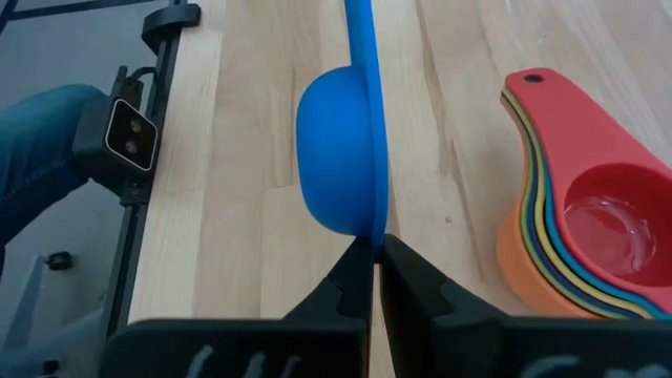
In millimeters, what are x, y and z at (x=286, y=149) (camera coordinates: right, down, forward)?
(-39, -32, 259)

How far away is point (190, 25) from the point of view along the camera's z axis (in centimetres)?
33.0

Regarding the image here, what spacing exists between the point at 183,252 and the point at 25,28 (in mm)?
2305

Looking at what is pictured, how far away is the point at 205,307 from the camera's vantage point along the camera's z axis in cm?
21.9

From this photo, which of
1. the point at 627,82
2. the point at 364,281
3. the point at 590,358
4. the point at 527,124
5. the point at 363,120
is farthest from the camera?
the point at 627,82

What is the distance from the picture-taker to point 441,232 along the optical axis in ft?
0.715

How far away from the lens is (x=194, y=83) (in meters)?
0.300

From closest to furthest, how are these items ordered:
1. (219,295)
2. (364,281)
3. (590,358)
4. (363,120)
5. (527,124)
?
(590,358)
(364,281)
(363,120)
(527,124)
(219,295)

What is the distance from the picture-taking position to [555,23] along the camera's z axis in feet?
0.897

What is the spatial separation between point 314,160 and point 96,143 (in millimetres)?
195

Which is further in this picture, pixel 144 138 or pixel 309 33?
pixel 309 33

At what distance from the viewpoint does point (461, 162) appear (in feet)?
0.773

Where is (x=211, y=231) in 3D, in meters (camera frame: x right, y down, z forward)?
(-0.089, 0.028, 0.240)

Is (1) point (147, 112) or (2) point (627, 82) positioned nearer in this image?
(2) point (627, 82)

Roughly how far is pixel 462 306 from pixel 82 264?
1.339 metres

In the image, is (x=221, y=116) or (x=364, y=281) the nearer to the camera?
(x=364, y=281)

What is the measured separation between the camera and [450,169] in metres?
0.234

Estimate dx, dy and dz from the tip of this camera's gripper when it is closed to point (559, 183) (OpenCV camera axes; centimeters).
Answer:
(8.9, -2.2, 4.3)

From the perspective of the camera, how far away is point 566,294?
14.3cm

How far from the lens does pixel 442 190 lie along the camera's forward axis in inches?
9.01

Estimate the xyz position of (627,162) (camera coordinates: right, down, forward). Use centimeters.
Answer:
(13.0, -1.3, 15.1)

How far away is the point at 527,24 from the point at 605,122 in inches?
6.10

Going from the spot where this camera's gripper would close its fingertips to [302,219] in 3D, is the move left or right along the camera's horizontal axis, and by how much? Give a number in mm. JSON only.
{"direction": "left", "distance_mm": 34}

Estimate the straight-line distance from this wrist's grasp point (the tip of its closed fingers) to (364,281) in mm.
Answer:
37

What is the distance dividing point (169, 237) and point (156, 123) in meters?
0.105

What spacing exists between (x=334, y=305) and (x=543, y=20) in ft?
1.040

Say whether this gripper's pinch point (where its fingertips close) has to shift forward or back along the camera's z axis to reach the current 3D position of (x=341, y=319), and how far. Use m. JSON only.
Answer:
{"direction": "back", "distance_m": 0.052}
